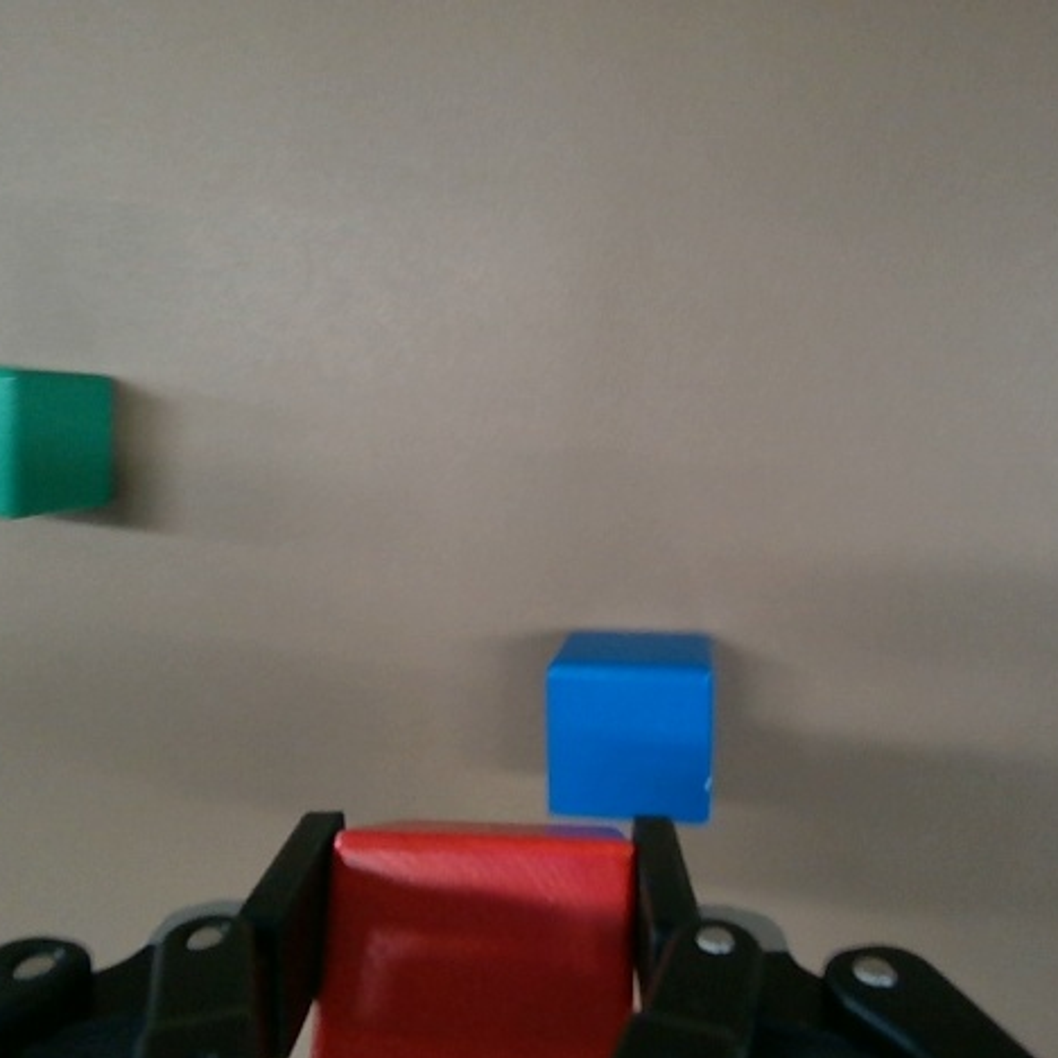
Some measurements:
1. Ignoring horizontal offset, is the red block seen at x=478, y=959 down or up from the blue block seen at x=627, y=695 in the frame?
a) down b) up
a) down
2. Is the width of the blue block seen at x=627, y=695 greater than 10 cm?
a) No b) Yes
a) No
3. Which way does the blue block seen at x=627, y=695 need to move relative to the camera to reach the red block seen at x=478, y=959, farther or closer?
a) closer b) farther
a) closer
